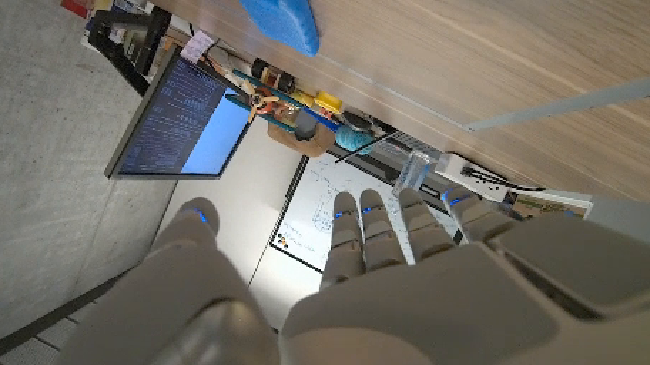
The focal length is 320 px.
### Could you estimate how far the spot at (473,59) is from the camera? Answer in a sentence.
From where the picture was taken, the spot at (473,59) is about 283 millimetres away.

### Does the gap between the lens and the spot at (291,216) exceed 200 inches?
No.

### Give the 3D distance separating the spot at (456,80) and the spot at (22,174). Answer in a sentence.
The estimated distance from the spot at (22,174) to the spot at (456,80) is 1616 millimetres.

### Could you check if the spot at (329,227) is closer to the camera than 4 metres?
Yes.

